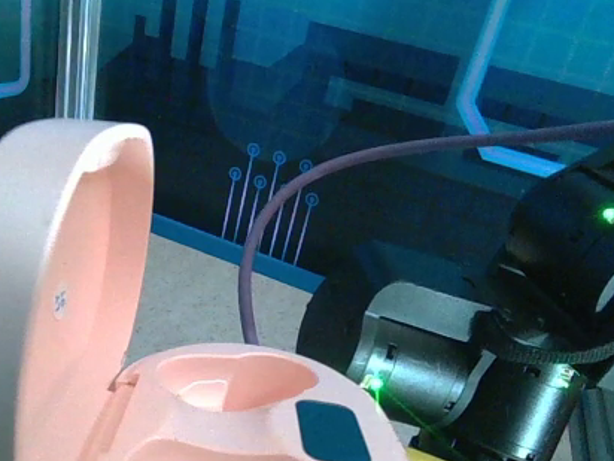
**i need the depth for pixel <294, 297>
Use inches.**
about 27.3 inches

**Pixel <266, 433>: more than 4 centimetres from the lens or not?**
yes

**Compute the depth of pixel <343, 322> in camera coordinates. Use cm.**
about 23.5 centimetres

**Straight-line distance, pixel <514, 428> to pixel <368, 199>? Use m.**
about 0.492 metres

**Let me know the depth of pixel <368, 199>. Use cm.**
about 72.8 centimetres

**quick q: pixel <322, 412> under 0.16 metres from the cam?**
yes

